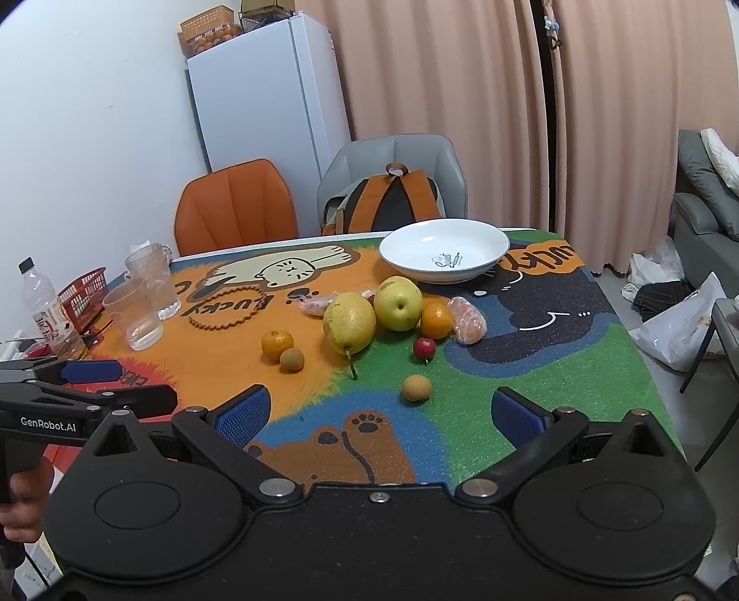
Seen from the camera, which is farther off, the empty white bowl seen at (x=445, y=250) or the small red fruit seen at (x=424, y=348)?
The empty white bowl.
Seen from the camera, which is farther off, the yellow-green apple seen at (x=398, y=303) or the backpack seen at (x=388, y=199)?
The backpack.
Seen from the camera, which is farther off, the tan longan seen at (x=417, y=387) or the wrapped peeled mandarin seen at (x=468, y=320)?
The wrapped peeled mandarin.
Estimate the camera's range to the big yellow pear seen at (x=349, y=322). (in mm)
364 mm.
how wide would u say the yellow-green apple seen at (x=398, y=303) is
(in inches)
2.2 in.
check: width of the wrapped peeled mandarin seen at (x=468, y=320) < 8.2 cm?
Yes.
